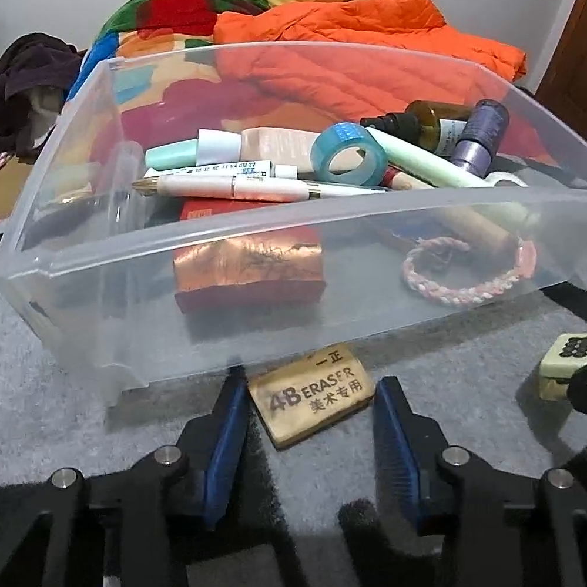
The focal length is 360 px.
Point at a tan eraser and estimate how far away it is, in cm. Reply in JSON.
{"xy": [314, 405], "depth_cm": 11.7}
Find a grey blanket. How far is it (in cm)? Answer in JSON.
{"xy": [20, 399], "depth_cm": 10.6}
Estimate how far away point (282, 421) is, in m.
0.11
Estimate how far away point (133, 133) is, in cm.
18.2
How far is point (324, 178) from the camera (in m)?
0.18
